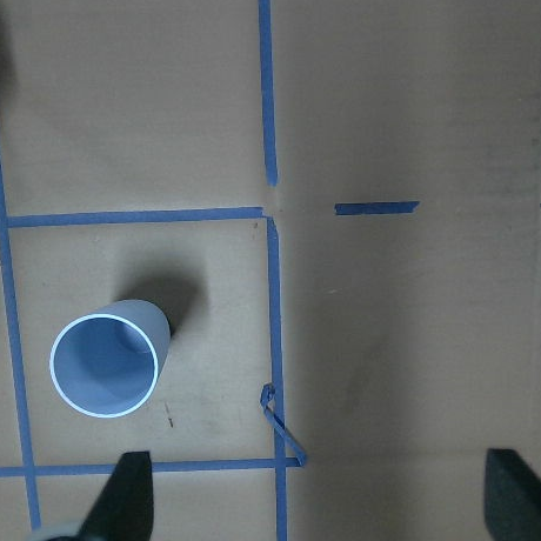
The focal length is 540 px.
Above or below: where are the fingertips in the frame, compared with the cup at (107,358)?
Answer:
below
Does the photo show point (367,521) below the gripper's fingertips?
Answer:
yes
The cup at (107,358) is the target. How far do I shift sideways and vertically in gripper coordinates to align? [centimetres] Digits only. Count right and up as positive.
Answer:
-16.1, -5.9
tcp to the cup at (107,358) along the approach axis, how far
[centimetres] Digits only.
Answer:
30.4
